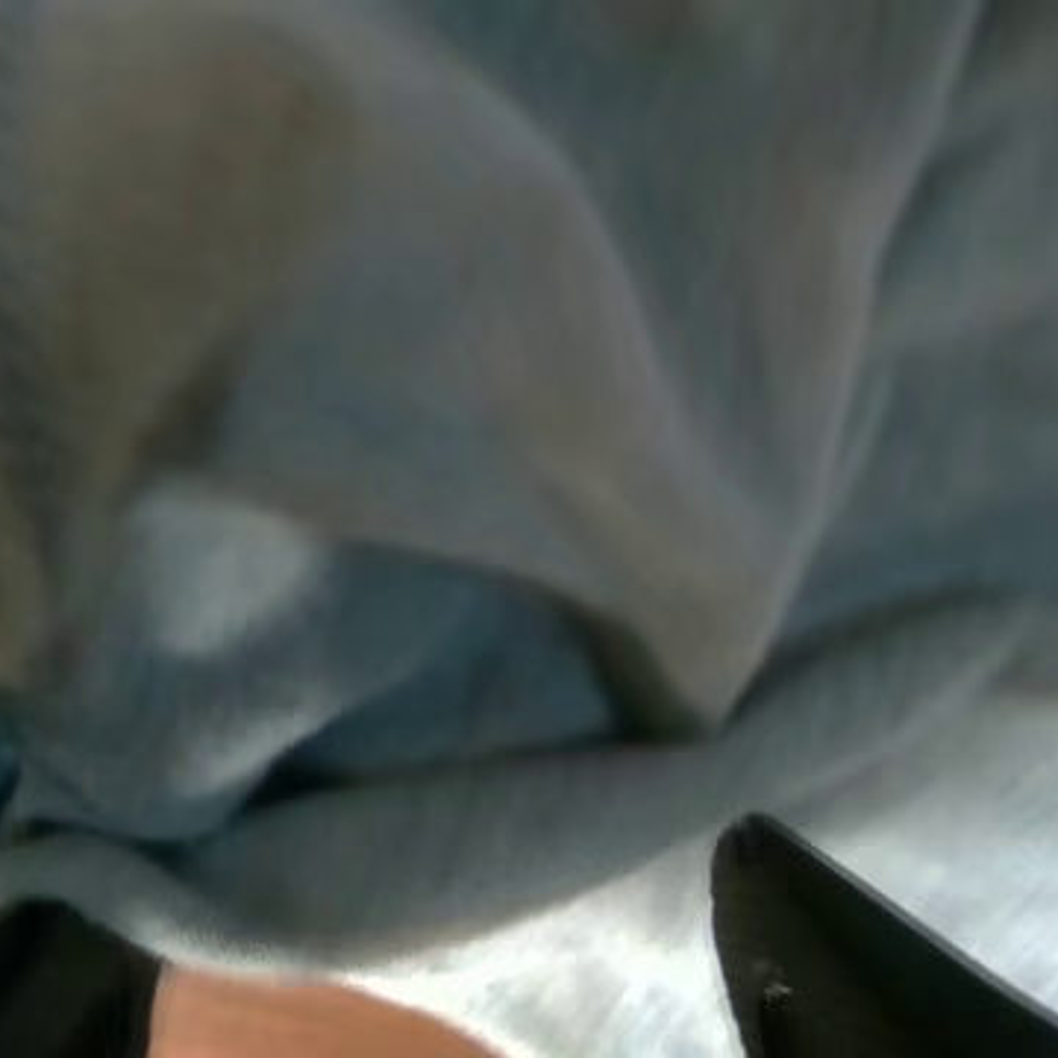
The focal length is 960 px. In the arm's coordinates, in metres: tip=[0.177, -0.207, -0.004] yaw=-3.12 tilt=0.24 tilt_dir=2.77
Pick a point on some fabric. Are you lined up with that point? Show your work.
Fabric: at (556, 427)
Where the gripper would land: (434, 867)
Offset right in the image ~ 0.009 m
Offset up in the image ~ 0.048 m
Image right, in the arm's axes = (cos(yaw), sin(yaw)) = (cos(-3.12), sin(-3.12)) = (-1.000, -0.022)
Image up, in the arm's axes = (-sin(yaw), cos(yaw)) = (0.022, -1.000)
Move = offset right * image right + offset up * image up = 0.009 * (-1.000, -0.022) + 0.048 * (0.022, -1.000) = (-0.008, -0.048) m
Goal = tip + move = (0.177, -0.207) + (-0.008, -0.048) = (0.169, -0.255) m
Distance to move = sqrt((-0.008)**2 + (-0.048)**2) = 0.049 m
Lined up (within 0.02 m)? 0.049 >= 0.02, so no
